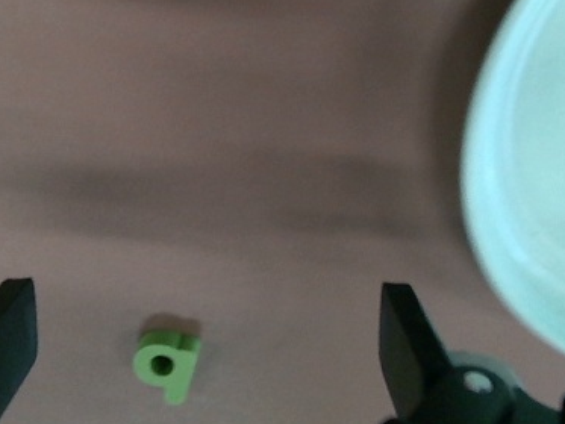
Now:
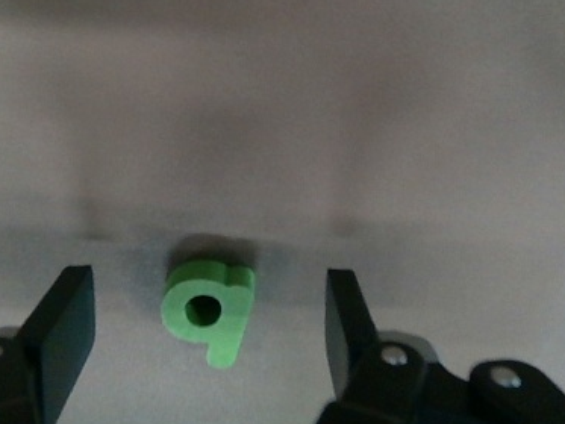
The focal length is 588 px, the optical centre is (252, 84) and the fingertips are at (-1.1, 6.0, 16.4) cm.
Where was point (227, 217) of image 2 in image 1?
[182, 304]
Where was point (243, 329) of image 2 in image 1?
[189, 379]
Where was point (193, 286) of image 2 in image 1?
[155, 349]
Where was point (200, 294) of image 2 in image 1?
[160, 354]
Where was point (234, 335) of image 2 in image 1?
[183, 382]
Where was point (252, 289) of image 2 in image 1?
[196, 354]
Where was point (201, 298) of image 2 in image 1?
[161, 357]
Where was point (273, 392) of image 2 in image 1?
[214, 421]
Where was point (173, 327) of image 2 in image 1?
[141, 374]
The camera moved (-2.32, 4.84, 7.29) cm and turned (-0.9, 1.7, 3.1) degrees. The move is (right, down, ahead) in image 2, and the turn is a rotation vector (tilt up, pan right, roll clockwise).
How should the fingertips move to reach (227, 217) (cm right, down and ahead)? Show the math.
Same point in image 1: (182, 304)
Lens distortion: small
Corrected for the turn = (182, 304) rotated by (0.9, -1.7, -3.1) degrees = (176, 298)
Parallax in y = 298 − 217 = 81 px
Pixels from centre = 298 − 84 = 214 px
Depth = (focal length × move down − pixels from centre × move ahead) / parallax = (588 × 4.84 − 214 × 7.29) / 81 = (2845.92 − 1560.06) / 81 = 1285.86 / 81 = 15.9 cm
Right of the camera = (x − centre x) × depth / focal length = (227 − 252) × 15.9 / 588 = -0.7 cm
Down from the camera = (y − centre y) × depth / focal length = (217 − 84) × 15.9 / 588 = 3.6 cm
From the fingertips = (right, down, depth) − fingertips = (-0.7, 3.6, 15.9) − (-1.1, 6.0, 16.4) = (0.4, -2.4, -0.5) cm
Would closing now pinch that exact spot? no
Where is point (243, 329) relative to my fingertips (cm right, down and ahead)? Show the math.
Same point in image 1: (189, 379)
Lens distortion: small
Corrected for the turn = (189, 379) rotated by (0.9, -1.7, -3.1) degrees = (188, 372)
Parallax in x = 188 − 243 = -55 px
Pixels from centre = 188 − 252 = -64 px
Depth = (focal length × move right − pixels from centre × move ahead) / parallax = (588 × (-2.32) − (-64) × 7.29) / (-55) = (-1364.16 − (-466.56)) / (-55) = -897.6 / (-55) = 16.3 cm
Right of the camera = (x − centre x) × depth / focal length = (243 − 252) × 16.3 / 588 = -0.2 cm
Down from the camera = (y − centre y) × depth / focal length = (329 − 84) × 16.3 / 588 = 6.8 cm
From the fingertips = (right, down, depth) − fingertips = (-0.2, 6.8, 16.3) − (-1.1, 6.0, 16.4) = (0.9, 0.8, -0.1) cm
Would closing now pinch that exact spot? yes
